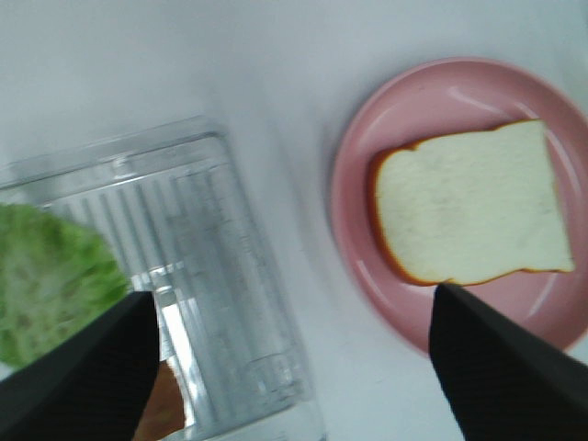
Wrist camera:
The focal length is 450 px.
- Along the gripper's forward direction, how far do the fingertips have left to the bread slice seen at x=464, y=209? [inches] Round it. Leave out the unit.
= 7
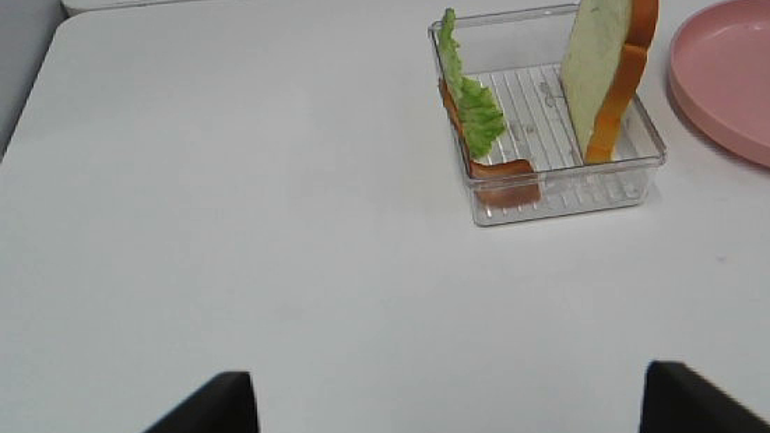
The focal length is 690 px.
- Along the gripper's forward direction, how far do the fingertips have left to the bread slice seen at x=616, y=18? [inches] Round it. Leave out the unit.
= 14
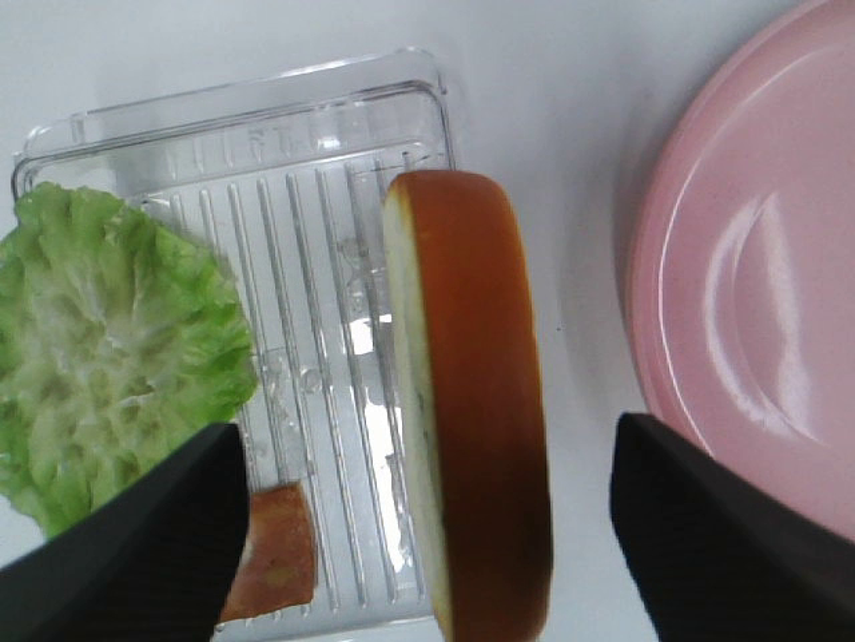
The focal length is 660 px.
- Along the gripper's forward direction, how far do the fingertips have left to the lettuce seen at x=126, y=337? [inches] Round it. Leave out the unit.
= 4
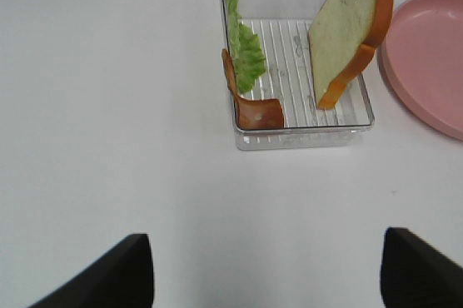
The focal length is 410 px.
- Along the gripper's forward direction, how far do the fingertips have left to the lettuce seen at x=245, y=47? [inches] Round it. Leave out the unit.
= 15
